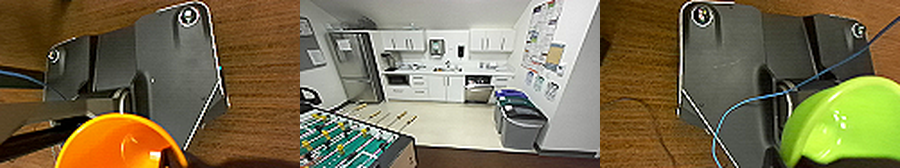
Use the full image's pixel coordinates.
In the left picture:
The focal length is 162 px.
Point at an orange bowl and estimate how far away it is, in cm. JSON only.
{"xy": [120, 143], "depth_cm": 16.2}
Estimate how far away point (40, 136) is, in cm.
28.0
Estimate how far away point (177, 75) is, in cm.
44.0
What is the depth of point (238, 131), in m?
0.55
